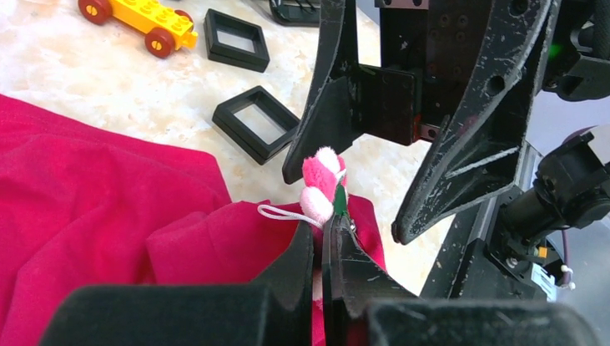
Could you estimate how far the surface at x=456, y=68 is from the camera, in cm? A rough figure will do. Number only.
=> 19
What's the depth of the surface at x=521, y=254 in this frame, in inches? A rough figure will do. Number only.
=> 17
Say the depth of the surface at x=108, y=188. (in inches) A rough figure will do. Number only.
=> 10
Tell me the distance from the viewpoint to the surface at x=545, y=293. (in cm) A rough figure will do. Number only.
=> 44
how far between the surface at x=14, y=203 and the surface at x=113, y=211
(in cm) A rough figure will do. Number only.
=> 5
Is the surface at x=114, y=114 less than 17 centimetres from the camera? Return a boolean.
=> False
